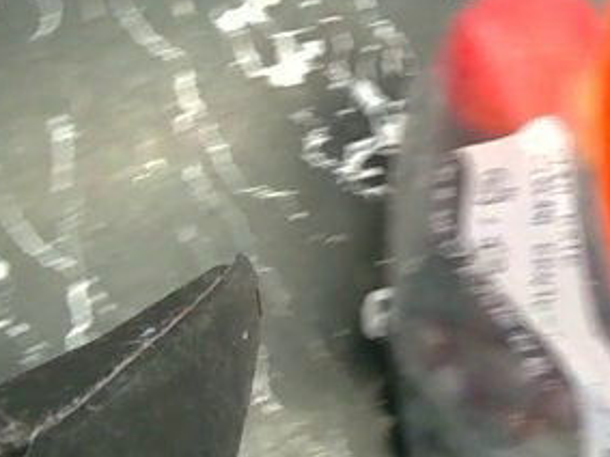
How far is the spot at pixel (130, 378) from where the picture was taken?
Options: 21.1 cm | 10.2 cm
10.2 cm
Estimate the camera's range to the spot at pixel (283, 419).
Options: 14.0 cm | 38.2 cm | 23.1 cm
38.2 cm
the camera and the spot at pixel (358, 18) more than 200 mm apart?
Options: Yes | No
Yes
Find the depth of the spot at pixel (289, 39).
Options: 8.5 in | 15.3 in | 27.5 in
15.3 in
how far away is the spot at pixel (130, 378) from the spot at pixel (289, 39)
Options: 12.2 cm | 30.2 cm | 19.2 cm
30.2 cm
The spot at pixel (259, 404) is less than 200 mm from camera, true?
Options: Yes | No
No
